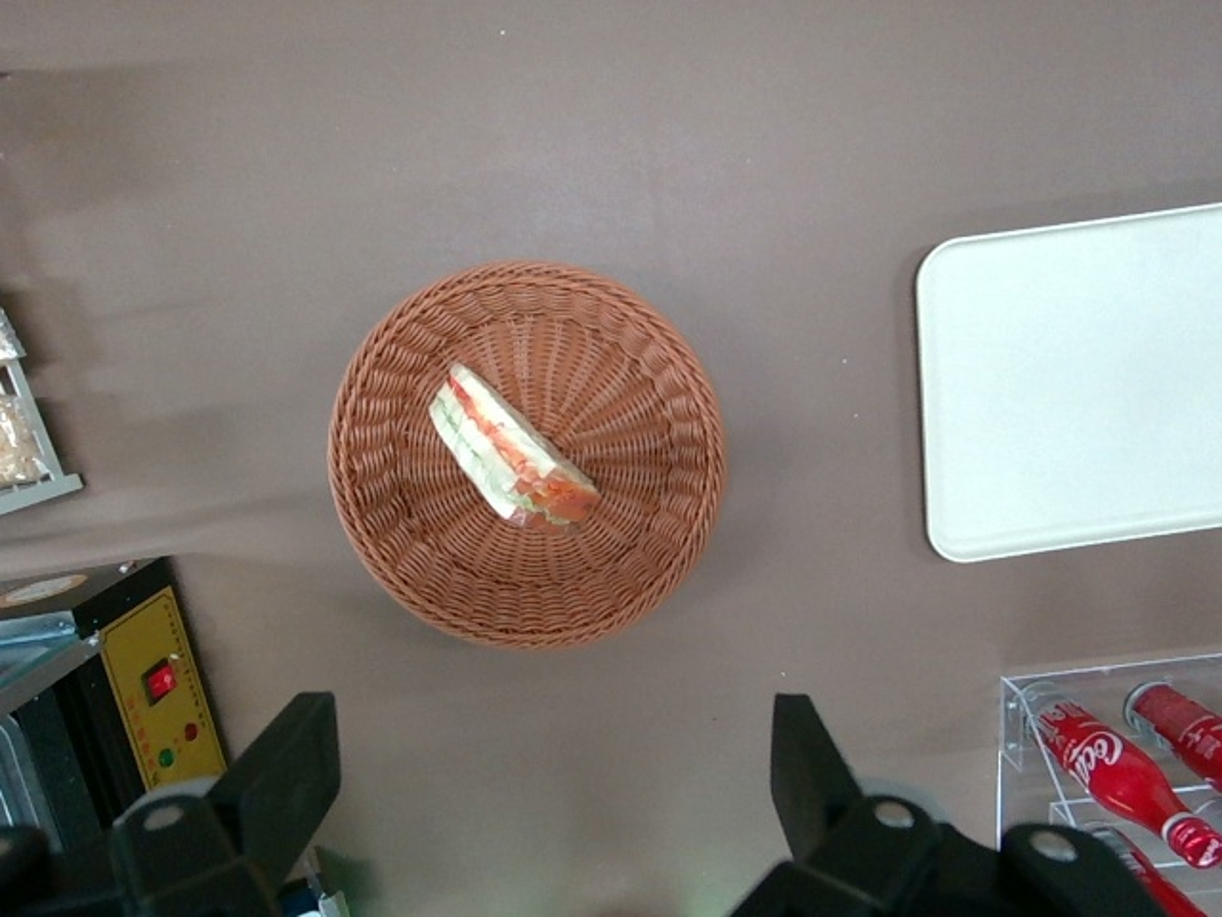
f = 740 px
**Question:** How wide is the basket, so I know how far to open the claw? (in cm) No need to be exact. Just the number.
**Answer:** 29

**Question:** Based on this photo, what's the distance between the basket at (x=392, y=505) and the sandwich at (x=510, y=453)? (in cm) No need to be exact. Just the number.
**Answer:** 15

